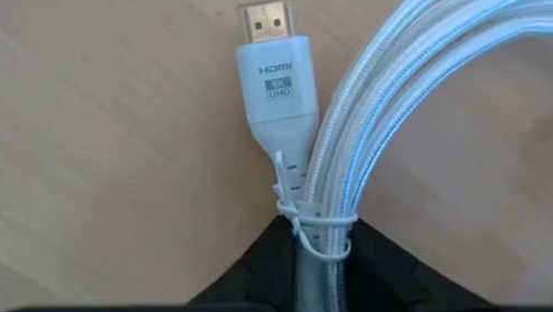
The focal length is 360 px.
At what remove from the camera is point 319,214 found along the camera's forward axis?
9.2 centimetres

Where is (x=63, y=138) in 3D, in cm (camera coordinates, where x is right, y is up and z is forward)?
(-6.2, 0.5, 10.6)

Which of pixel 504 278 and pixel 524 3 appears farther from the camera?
pixel 504 278

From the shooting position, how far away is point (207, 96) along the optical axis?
108 mm

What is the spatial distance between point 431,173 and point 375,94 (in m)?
0.04

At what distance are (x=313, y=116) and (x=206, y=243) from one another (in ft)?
0.16

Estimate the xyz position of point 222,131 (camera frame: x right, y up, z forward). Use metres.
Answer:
(-0.016, 0.007, 0.108)

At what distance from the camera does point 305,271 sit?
0.304ft

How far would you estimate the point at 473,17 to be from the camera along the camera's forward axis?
0.09 metres

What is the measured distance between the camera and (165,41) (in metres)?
0.11

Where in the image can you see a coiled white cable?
(397, 94)

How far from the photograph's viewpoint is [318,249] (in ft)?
0.30

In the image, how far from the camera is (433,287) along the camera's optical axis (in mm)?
63

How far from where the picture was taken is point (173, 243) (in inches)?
4.28

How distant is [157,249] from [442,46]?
0.321 feet

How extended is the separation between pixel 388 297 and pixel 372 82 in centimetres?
5.2
